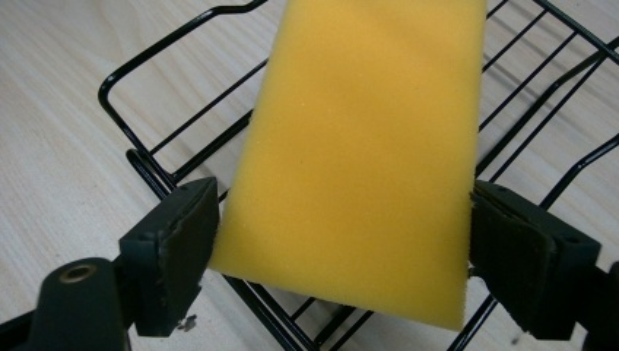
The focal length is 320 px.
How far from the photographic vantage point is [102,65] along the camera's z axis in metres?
0.185

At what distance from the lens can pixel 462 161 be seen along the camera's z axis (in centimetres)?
8.7

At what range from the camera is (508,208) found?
74 mm

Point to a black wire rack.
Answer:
(146, 168)

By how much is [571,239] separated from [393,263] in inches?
1.49

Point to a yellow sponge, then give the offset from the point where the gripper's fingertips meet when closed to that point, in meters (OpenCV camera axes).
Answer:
(358, 160), offset (0.005, -0.011, -0.024)

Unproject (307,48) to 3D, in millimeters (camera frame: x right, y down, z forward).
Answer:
(0, -37, 94)

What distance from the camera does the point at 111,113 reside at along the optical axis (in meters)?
0.126

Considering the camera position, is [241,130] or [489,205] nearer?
[489,205]

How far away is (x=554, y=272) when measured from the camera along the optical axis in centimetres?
6.0

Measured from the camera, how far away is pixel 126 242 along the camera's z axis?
0.202 ft

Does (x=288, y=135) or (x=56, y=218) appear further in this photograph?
(x=56, y=218)

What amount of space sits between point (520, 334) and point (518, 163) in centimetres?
8.5

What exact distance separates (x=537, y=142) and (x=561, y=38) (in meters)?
0.076

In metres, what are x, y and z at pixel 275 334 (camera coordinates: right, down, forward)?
(-0.011, 0.052, 0.104)

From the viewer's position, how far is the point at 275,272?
0.085 m

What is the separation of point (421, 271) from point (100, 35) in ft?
0.722

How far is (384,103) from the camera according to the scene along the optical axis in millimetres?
91

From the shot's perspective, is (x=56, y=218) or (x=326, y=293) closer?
(x=326, y=293)
